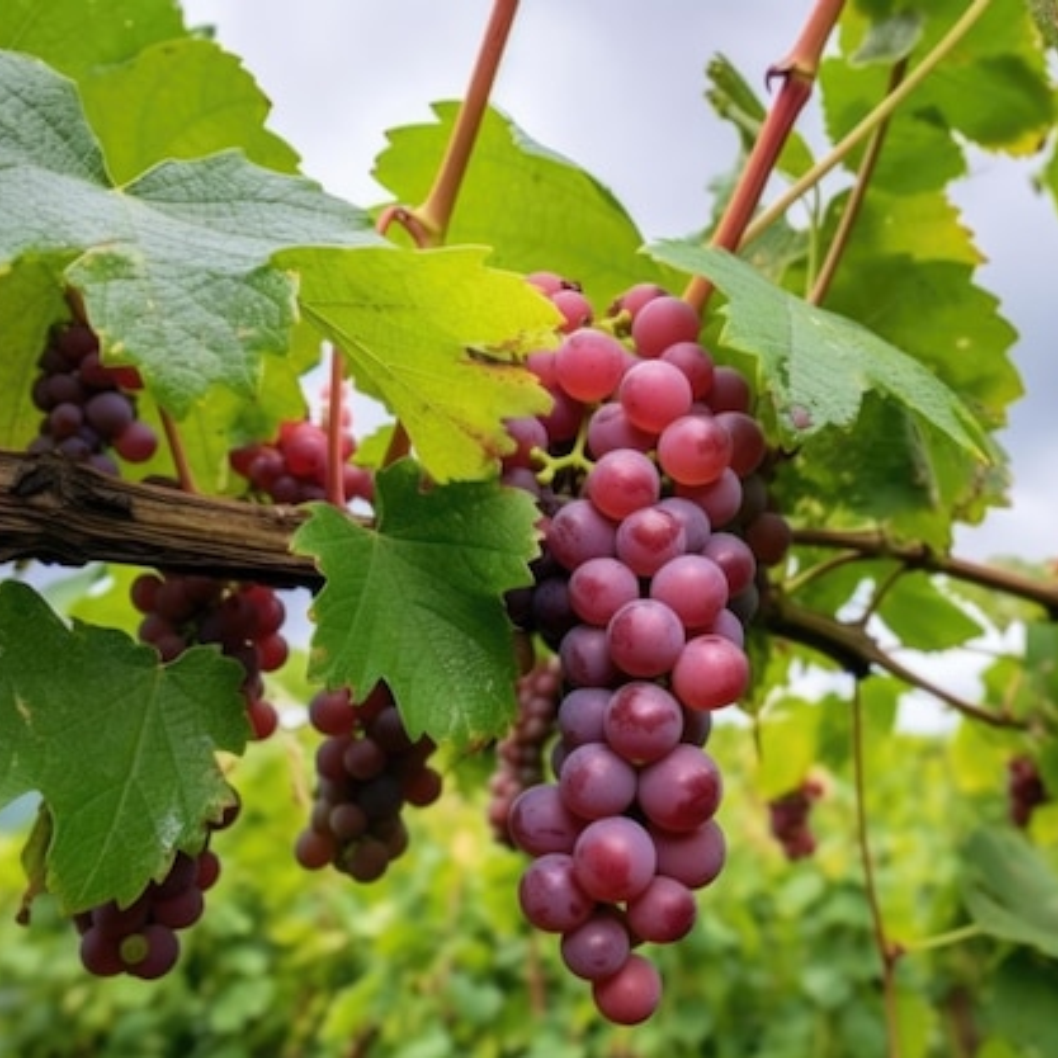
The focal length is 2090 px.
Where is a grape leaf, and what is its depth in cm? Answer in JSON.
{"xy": [72, 739], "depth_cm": 57.6}
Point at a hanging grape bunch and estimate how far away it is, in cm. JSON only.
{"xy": [635, 625], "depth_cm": 55.3}
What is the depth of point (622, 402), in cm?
59.3
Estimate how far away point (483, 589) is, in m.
0.579
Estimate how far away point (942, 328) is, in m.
0.791
